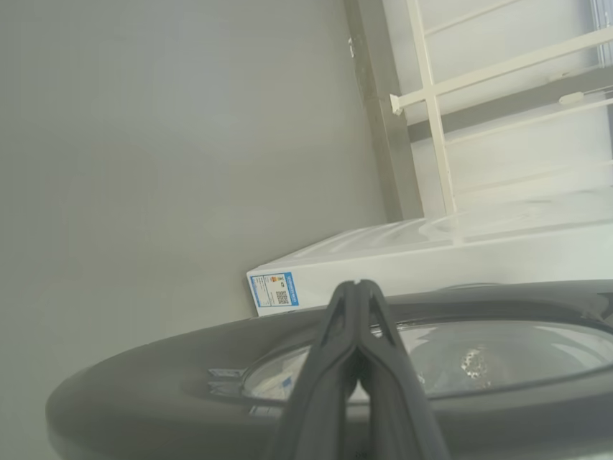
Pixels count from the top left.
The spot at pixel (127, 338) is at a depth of 0.561 m.
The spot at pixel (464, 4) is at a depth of 1.060 m.
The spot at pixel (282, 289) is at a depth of 0.663 m.
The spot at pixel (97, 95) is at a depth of 0.611 m.
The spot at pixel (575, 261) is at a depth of 0.382 m.
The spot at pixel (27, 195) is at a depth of 0.506 m.
